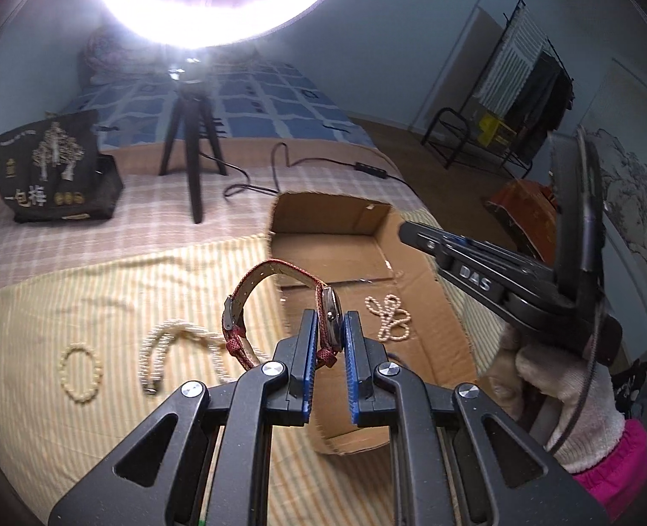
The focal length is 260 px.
The point at [327, 413] or the point at [253, 104], which one's closer?
[A] the point at [253, 104] [B] the point at [327, 413]
B
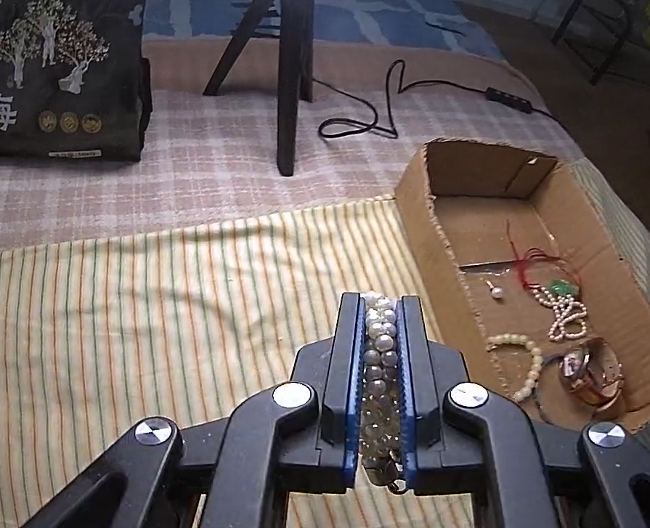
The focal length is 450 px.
The point at [50, 414] or the point at [554, 181], which one's closer?
[A] the point at [554, 181] [B] the point at [50, 414]
B
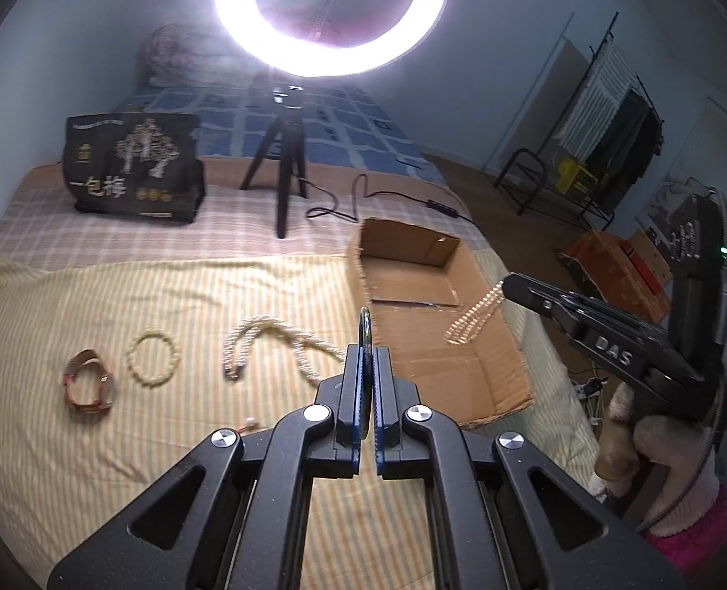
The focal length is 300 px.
The point at [462, 154] or the point at [291, 351], which one's closer?
[A] the point at [291, 351] [B] the point at [462, 154]
A
